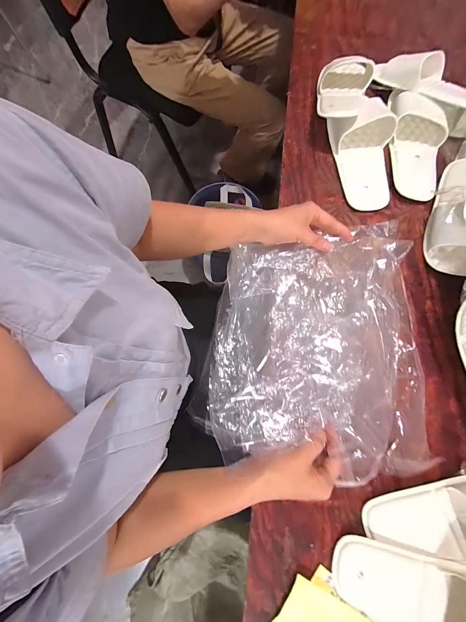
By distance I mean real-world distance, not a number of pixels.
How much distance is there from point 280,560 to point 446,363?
1.343 feet

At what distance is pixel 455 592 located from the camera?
12.98 inches

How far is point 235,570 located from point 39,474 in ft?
3.04

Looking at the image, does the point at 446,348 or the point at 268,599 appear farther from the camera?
the point at 446,348

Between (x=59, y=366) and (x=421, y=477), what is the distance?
498 millimetres

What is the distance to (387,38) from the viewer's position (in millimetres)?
573

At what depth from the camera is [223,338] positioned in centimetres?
44.5

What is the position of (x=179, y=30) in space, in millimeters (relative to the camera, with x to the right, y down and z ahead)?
(-147, -775, 711)

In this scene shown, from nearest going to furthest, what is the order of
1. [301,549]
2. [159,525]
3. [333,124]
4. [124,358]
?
[124,358]
[159,525]
[301,549]
[333,124]

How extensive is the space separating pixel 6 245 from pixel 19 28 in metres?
2.33

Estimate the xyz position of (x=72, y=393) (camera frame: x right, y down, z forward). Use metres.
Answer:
(-0.112, 0.057, 0.179)

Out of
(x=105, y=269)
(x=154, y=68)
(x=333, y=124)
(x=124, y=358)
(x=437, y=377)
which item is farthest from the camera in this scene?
(x=154, y=68)

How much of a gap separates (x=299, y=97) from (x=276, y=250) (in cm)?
38.7

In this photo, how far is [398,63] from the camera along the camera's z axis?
0.51 m

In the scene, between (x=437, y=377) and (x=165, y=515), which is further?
(x=437, y=377)

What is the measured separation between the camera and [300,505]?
38.9 cm

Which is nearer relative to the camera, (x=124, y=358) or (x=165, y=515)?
(x=124, y=358)

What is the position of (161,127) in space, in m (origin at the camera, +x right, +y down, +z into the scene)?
(-0.267, -0.682, 0.957)

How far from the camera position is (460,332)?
39.1 cm

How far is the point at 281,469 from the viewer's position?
12.71 inches

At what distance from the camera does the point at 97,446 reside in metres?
0.21

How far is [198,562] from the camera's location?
0.74m

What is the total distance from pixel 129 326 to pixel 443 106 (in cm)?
74.2
